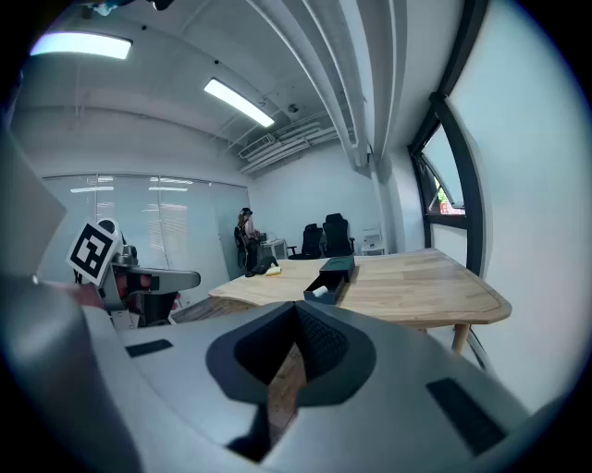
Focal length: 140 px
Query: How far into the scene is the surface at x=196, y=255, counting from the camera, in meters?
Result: Approximately 2.43 m.
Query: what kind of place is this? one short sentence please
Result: it's an office-like room with white walls and a glass partition.
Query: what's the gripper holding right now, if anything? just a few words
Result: nothing, it's empty
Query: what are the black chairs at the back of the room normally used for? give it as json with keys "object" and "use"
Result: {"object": "black chairs", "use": "sitting on"}
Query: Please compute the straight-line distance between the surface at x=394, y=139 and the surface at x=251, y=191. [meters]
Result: Approximately 3.52 m.
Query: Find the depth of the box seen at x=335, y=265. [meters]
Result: Approximately 0.73 m.
